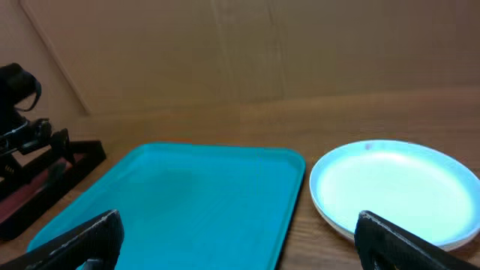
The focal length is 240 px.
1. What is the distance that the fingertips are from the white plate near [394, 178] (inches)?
Around 12.6in to the white plate near [394, 178].
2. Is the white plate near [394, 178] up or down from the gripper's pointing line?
Go down.
